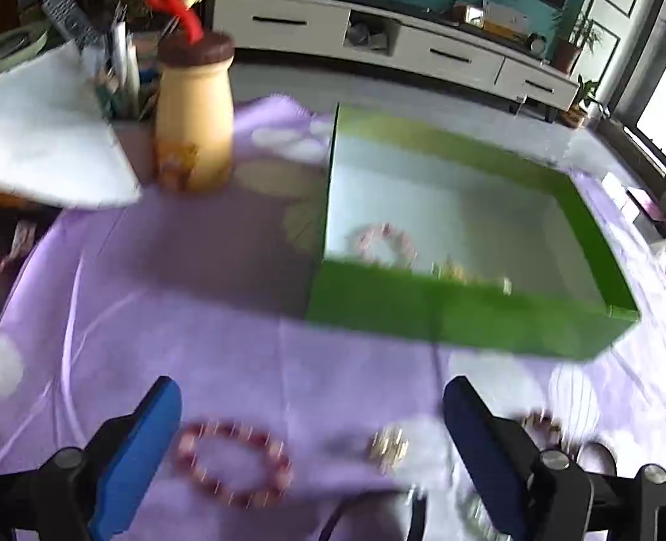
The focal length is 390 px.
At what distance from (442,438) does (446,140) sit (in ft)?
0.92

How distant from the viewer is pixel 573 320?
0.25 meters

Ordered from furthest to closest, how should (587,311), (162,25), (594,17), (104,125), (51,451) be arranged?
(594,17) → (162,25) → (104,125) → (587,311) → (51,451)

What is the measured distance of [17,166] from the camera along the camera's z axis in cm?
19.9

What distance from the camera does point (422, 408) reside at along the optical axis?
0.809 ft

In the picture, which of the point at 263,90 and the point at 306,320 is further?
the point at 263,90

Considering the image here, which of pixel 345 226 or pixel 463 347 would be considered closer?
pixel 463 347

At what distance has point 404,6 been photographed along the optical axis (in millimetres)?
1588

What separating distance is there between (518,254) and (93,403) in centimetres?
39.7

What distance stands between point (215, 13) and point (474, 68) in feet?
4.17

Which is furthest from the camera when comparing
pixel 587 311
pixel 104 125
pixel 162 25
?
pixel 162 25

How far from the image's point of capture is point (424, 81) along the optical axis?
1.82 meters

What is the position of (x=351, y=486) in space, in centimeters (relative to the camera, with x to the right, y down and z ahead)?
(1.2, 12.6, 20.4)

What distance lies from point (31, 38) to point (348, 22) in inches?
60.34

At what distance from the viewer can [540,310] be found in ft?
0.80

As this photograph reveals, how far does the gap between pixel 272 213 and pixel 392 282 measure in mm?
151

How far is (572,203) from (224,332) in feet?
1.23

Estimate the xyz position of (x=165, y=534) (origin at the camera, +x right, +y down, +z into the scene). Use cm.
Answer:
(-8.8, 14.3, 16.0)

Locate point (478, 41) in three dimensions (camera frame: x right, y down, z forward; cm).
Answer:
(73.0, -112.5, 158.7)

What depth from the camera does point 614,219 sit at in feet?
1.66

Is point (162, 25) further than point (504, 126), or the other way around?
point (504, 126)

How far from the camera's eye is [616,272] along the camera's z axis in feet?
0.95

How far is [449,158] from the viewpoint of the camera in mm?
385
